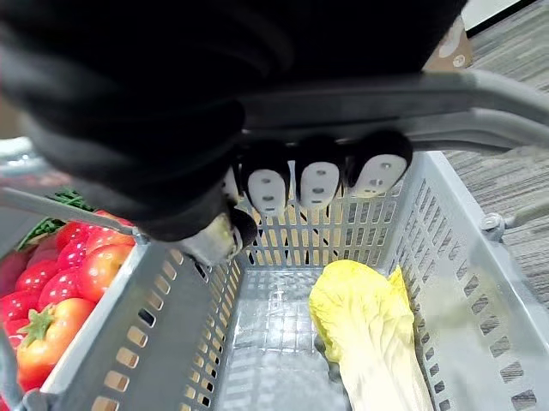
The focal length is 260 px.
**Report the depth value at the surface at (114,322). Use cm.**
15.3 centimeters

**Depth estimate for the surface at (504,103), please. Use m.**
0.063 meters

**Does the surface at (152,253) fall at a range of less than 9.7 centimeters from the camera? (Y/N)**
N

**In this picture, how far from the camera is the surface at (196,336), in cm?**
26.1 centimeters

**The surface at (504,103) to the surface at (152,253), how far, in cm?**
20.3 centimeters

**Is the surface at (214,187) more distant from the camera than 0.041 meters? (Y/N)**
Y

